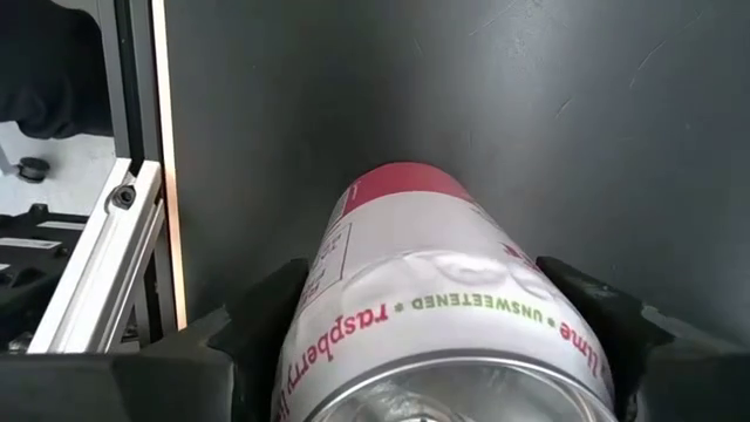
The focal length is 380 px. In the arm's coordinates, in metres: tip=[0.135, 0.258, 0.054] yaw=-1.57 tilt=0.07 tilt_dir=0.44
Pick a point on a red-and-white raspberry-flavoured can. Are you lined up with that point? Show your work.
Red-and-white raspberry-flavoured can: at (438, 334)
Spot straight below the gripper: (416, 276)
Error right in the image ≈ 0.000 m
Error up in the image ≈ 0.017 m, after correcting for the viewing angle (in raw pixels, the point is below the landing spot)
Image right, in the arm's axes = (cos(yaw), sin(yaw)) = (cos(-1.57), sin(-1.57)) = (0.001, -1.000)
Image up, in the arm's axes = (-sin(yaw), cos(yaw)) = (1.000, 0.001)
Move = error right × image right + error up × image up = 0.000 × (0.001, -1.000) + 0.017 × (1.000, 0.001) = (0.017, 0.000) m
Target = tip + move = (0.135, 0.258) + (0.017, 0.000) = (0.152, 0.258) m
Length of the move = √(0.017² + 0.000²) = 0.017 m
Lined up (within 0.02 m)? 0.017 < 0.02, so yes
